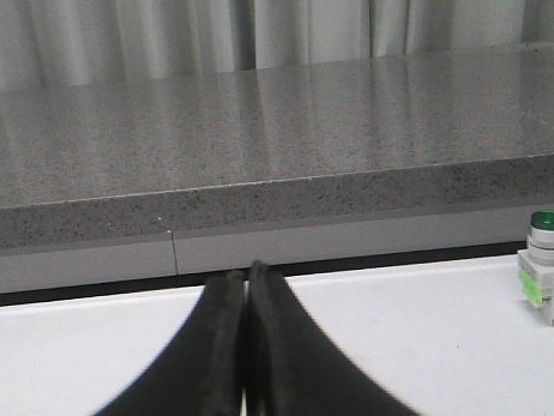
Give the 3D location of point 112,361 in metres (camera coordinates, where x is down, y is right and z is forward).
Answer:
(0.116, -0.125, 0.449)

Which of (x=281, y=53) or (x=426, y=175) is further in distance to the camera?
(x=281, y=53)

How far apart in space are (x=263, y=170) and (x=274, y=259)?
0.084 metres

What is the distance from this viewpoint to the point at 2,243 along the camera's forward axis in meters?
0.511

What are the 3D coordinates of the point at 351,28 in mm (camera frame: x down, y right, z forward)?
(-331, 138, 1078)

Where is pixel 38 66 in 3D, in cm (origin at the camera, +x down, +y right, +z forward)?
(-27.0, -45.5, 109.4)

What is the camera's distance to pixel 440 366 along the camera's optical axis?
42.0 cm

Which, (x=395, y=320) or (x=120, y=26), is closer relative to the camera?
(x=395, y=320)

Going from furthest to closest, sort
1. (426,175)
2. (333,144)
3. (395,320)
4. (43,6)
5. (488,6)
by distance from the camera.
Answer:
(488,6), (43,6), (333,144), (426,175), (395,320)

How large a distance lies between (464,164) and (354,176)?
0.309 ft

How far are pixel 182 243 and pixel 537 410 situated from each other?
0.304m

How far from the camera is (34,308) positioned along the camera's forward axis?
52.6 centimetres

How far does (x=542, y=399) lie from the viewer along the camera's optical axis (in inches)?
15.15

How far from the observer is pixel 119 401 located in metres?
0.074

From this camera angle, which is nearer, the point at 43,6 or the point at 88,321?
the point at 88,321

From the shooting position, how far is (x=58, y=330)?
19.41 inches

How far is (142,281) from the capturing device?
21.75 inches

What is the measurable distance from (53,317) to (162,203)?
13.8cm

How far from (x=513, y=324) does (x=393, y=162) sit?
0.162 metres

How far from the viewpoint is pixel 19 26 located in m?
1.053

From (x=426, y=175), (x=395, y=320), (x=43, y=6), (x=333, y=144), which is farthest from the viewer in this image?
(x=43, y=6)

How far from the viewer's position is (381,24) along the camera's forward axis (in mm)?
1091

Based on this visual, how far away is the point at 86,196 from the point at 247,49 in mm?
676
